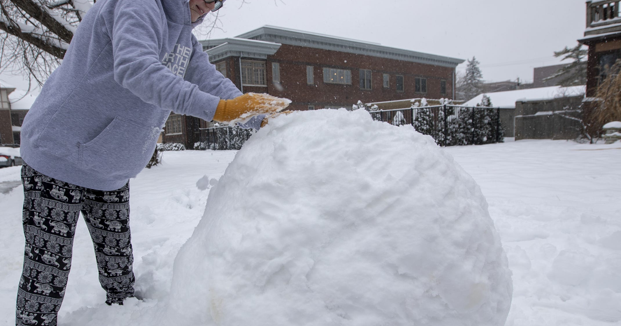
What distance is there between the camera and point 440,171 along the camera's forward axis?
128 centimetres

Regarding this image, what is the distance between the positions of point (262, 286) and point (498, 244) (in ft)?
2.72

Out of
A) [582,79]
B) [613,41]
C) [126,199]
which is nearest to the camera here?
[126,199]

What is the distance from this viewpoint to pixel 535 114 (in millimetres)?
14708

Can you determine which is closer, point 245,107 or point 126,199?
point 245,107

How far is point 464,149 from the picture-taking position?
10.8 m

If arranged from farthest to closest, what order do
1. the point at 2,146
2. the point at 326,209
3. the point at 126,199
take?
the point at 2,146
the point at 126,199
the point at 326,209

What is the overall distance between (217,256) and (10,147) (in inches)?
1359

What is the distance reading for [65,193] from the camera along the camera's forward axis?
1.57m

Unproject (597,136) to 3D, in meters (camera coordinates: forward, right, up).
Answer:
(10.08, 7.14, 0.69)

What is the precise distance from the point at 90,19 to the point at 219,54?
714 inches

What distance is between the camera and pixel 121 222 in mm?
1886

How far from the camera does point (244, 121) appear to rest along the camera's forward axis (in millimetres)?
1530

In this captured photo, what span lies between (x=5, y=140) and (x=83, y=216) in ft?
138

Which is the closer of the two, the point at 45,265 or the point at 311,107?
the point at 45,265

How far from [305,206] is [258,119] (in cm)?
69

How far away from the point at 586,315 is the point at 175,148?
1928 cm

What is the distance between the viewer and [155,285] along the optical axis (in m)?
2.18

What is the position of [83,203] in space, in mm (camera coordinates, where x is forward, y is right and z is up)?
(1775, -1170, -210)

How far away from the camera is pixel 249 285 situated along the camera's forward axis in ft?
3.49

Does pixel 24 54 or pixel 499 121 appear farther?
pixel 499 121

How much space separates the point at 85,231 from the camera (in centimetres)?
368

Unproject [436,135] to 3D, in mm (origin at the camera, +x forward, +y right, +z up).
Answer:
(11948, 3841, 868)
